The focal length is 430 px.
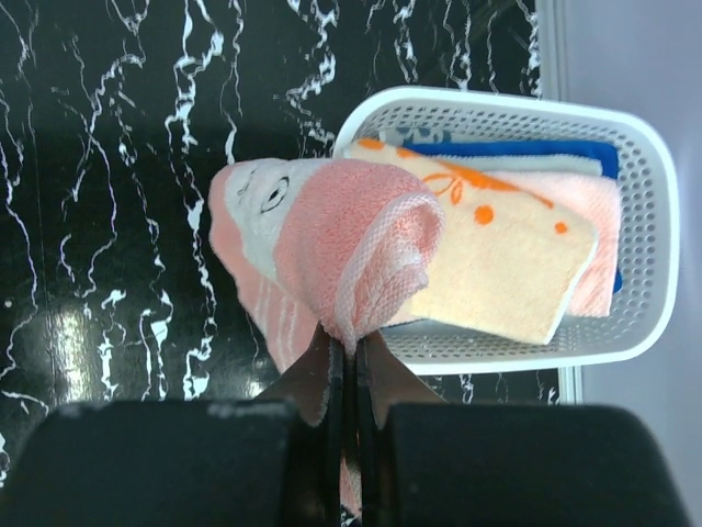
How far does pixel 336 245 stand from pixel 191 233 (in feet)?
1.021

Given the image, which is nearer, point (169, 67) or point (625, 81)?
point (169, 67)

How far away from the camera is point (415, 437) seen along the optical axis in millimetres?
33

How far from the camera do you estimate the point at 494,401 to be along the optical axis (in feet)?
1.566

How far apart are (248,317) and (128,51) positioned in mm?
264

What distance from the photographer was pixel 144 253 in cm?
38.6

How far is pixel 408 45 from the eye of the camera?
448 millimetres

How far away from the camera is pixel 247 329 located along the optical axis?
409 mm

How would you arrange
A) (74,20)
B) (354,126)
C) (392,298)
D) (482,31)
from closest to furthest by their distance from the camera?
1. (392,298)
2. (354,126)
3. (74,20)
4. (482,31)

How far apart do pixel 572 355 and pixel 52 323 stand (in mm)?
470

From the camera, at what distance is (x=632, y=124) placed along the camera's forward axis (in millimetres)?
414

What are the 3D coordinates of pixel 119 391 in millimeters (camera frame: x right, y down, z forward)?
(-212, 110, 382)

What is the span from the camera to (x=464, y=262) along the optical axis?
0.364 m

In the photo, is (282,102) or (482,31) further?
(482,31)

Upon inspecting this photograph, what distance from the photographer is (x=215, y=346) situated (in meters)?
0.402

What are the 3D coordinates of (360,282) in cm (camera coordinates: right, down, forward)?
(0.1, 0.4, 11.6)

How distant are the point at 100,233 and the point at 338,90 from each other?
260 millimetres

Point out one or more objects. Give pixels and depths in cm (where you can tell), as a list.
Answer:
- pale pink towel (595,203): 38.6 cm
- white mesh basket (649,220)
- salmon-pink towel (329,231): 12.6 cm
- blue towel (527,147): 41.5 cm
